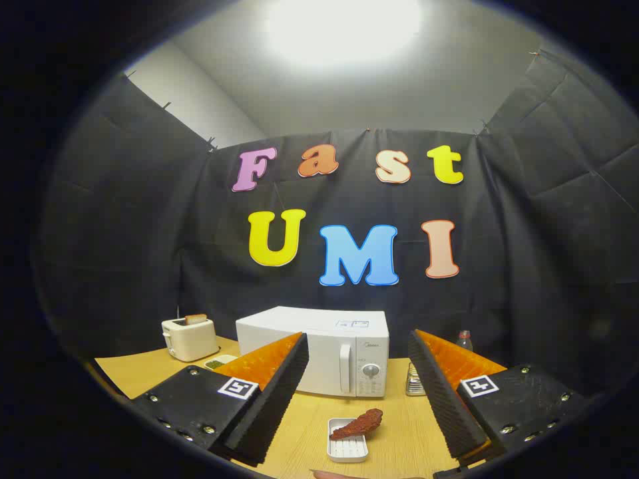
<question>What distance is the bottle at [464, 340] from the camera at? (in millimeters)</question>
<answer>roughly 404 millimetres</answer>
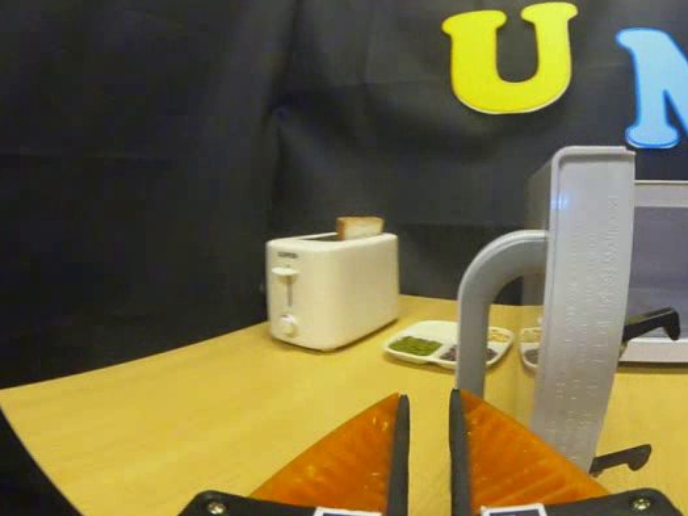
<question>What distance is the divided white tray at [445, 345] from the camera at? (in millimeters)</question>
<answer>roughly 521 millimetres</answer>
